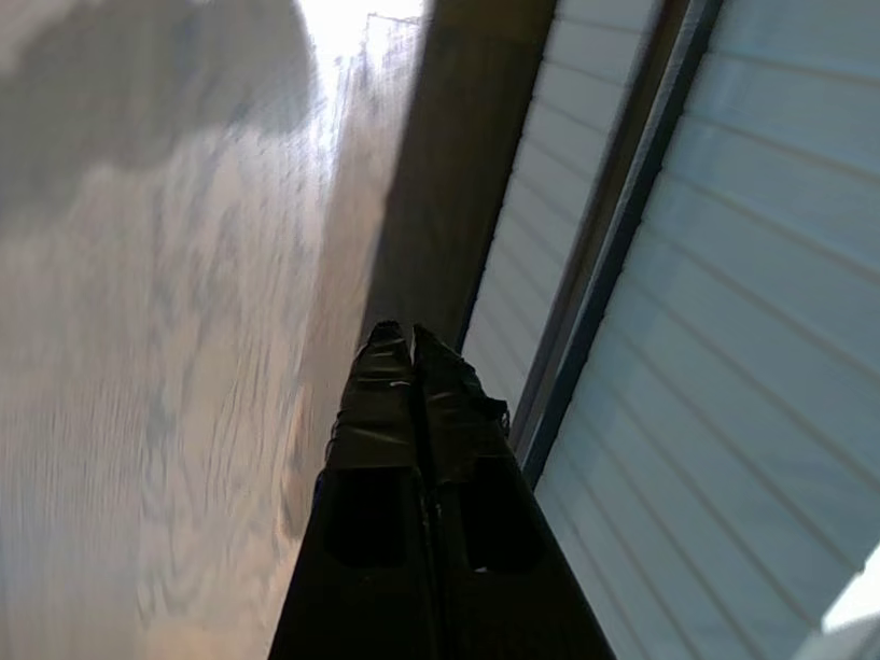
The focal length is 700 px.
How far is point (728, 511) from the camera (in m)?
0.216
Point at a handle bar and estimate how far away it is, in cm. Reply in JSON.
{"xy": [609, 249], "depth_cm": 27.8}
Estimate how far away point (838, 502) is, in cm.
18.0
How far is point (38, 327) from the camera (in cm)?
54.9
